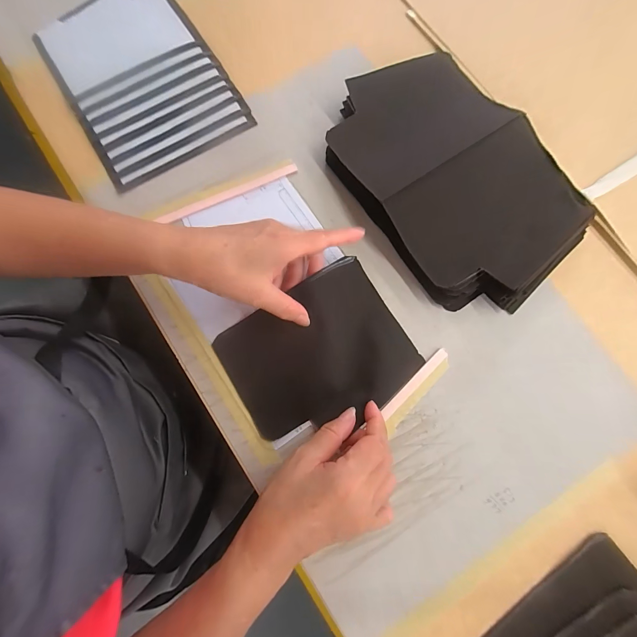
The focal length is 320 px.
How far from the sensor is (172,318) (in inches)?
12.87

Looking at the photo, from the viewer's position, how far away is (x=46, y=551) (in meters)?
0.186

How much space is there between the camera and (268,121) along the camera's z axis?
1.219 ft

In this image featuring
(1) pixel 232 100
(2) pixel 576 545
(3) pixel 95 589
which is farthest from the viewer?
(1) pixel 232 100

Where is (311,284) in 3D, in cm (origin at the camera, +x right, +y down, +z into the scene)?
(-0.7, -3.4, 32.1)

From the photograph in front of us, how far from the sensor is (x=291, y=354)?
12.62 inches

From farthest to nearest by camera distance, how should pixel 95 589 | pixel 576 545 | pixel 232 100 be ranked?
1. pixel 232 100
2. pixel 576 545
3. pixel 95 589

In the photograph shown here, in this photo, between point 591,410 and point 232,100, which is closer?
point 591,410

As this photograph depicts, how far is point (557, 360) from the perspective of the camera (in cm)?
32.7

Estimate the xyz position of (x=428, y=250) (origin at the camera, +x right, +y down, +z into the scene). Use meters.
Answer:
(0.110, -0.067, 0.318)

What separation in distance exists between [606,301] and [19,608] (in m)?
0.517

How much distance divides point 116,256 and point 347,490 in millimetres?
247

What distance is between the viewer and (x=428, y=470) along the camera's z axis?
0.307 metres

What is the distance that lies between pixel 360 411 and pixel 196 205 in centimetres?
27.5

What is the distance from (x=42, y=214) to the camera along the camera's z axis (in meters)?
0.252

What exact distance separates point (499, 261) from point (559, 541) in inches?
10.42

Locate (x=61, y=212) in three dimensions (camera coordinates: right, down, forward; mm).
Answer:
(-202, -83, 252)

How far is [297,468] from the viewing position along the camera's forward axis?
0.829 feet

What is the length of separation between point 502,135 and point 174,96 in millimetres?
357

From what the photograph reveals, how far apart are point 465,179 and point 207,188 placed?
0.268 metres

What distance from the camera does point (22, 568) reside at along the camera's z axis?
0.172 m

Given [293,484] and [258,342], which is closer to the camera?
[293,484]

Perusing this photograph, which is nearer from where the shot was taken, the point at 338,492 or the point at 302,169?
the point at 338,492
